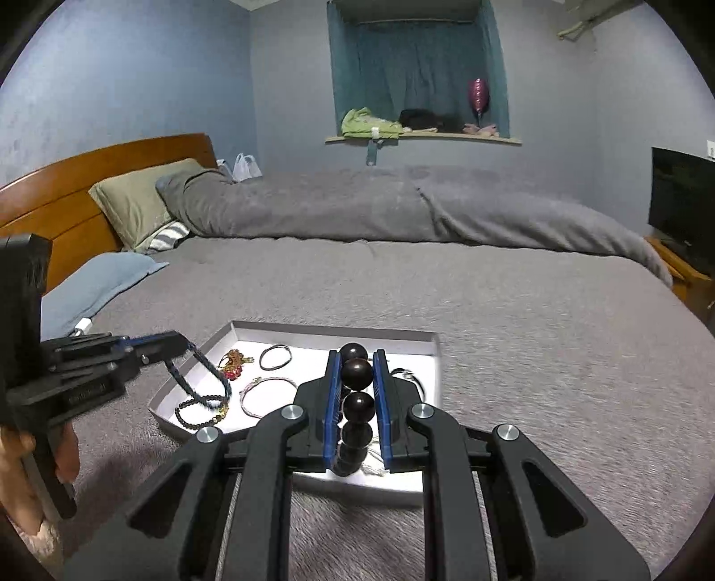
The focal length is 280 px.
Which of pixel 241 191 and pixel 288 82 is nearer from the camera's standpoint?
pixel 241 191

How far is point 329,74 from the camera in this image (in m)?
1.742

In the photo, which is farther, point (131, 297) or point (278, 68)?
point (278, 68)

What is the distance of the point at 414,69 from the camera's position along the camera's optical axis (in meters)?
2.007

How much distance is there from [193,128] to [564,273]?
6.835 feet

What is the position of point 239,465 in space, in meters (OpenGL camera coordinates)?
(-0.033, -0.049, -0.062)

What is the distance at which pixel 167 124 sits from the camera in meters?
1.163

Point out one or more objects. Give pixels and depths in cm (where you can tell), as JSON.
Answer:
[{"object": "tray", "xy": [340, 333], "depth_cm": 33.8}, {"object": "wooden headboard", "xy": [67, 188]}, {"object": "blue bracelet", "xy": [201, 380]}, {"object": "dark brown large-bead bracelet", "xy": [356, 376]}, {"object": "rolled grey duvet", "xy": [358, 206], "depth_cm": 74.6}]

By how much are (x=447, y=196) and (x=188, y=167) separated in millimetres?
1308

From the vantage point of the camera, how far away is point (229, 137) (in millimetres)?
1754

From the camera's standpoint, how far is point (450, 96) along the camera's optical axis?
2074mm

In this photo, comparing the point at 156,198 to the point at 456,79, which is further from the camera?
the point at 456,79

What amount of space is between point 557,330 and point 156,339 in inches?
18.15

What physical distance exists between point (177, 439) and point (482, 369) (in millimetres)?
355

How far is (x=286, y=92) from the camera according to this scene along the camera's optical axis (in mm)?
1868

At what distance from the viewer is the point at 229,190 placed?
1073 mm

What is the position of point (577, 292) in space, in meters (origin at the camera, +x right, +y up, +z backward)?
(0.415, 0.002, -0.389)

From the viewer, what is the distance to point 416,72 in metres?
2.019
